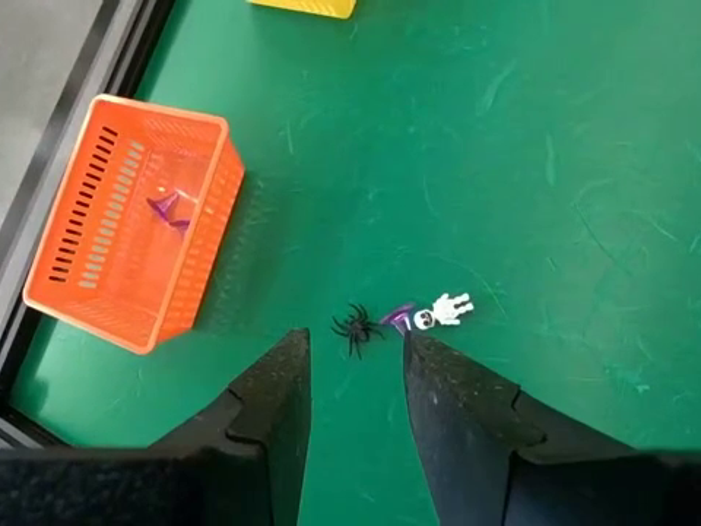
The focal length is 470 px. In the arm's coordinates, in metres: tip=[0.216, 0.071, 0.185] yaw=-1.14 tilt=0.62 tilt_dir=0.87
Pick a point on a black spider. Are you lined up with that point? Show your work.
Black spider: at (358, 328)
Where the gripper would land, going straight down: (423, 359)
Gap right in the picture: about -0.040 m
Gap up in the picture: about 0.021 m
Picture right, in the arm's axes = (cos(yaw), sin(yaw)) = (cos(-1.14), sin(-1.14)) = (0.418, -0.909)
Picture up, in the arm's axes = (-sin(yaw), cos(yaw)) = (0.909, 0.418)
Move = gap right * picture right + gap up * picture up = -0.040 * (0.418, -0.909) + 0.021 * (0.909, 0.418) = (0.002, 0.045) m
Target = tip + move = (0.216, 0.071) + (0.002, 0.045) = (0.218, 0.116) m
Distance to move = sqrt(0.002^2 + 0.045^2) = 0.045 m
Lined up (within 0.02 m)? 0.045 >= 0.02, so no
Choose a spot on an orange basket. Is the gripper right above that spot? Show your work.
Orange basket: at (154, 176)
Where the gripper would land, going straight down: (423, 359)
Gap right in the picture: about -0.197 m
Gap up in the picture: about 0.140 m
Picture right, in the arm's axes = (cos(yaw), sin(yaw)) = (cos(-1.14), sin(-1.14)) = (0.418, -0.909)
Picture up, in the arm's axes = (-sin(yaw), cos(yaw)) = (0.909, 0.418)
Move = gap right * picture right + gap up * picture up = -0.197 * (0.418, -0.909) + 0.140 * (0.909, 0.418) = (0.045, 0.238) m
Target = tip + move = (0.216, 0.071) + (0.045, 0.238) = (0.261, 0.309) m
Distance to move = sqrt(0.045^2 + 0.238^2) = 0.242 m
Lined up (within 0.02 m)? 0.242 >= 0.02, so no
